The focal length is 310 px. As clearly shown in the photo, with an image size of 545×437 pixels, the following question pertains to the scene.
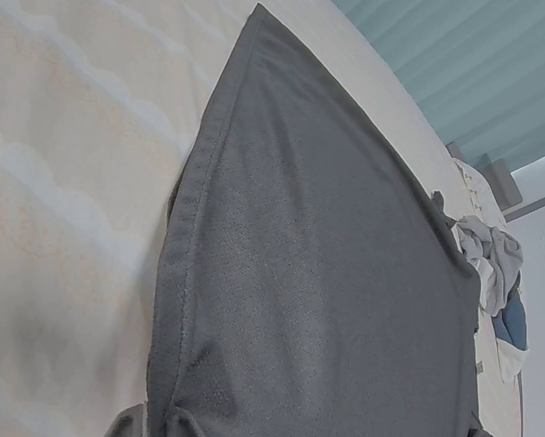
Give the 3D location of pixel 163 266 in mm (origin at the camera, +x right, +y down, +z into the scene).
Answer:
(-45, 20, 126)

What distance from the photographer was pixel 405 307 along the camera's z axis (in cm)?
31.1

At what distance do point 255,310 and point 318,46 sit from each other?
19.21 inches

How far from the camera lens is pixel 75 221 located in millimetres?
105

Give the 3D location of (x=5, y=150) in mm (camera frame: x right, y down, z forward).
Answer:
(-100, -30, 91)

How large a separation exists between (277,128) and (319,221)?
78 mm

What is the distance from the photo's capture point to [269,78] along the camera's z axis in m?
0.286

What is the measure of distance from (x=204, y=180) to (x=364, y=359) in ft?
0.561

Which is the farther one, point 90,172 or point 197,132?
point 197,132

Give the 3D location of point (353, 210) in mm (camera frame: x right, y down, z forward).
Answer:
(72, -7, 292)

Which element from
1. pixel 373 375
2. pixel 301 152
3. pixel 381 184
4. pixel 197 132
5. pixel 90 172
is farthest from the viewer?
pixel 381 184

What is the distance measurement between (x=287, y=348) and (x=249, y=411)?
0.140 feet

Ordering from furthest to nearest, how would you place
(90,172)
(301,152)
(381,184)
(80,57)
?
(381,184), (301,152), (80,57), (90,172)

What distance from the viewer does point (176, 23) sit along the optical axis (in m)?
0.227

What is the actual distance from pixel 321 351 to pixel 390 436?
0.113 metres

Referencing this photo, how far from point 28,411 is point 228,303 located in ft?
0.325

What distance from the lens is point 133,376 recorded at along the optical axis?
3.93 inches

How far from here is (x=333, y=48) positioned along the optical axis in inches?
23.42

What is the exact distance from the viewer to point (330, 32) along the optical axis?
0.672 m

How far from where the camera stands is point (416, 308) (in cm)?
33.3

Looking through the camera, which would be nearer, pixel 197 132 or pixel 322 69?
pixel 197 132

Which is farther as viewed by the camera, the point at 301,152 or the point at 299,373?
the point at 301,152

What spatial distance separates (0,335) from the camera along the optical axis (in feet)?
0.232
